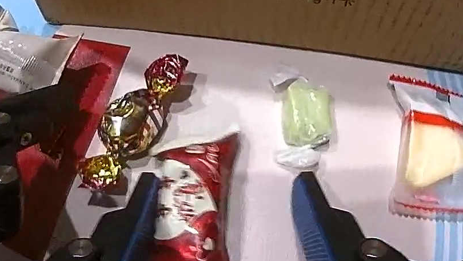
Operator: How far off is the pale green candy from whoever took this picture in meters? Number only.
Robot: 0.132
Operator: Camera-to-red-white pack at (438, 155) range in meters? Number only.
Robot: 0.118
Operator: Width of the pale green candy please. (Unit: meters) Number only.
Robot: 0.019
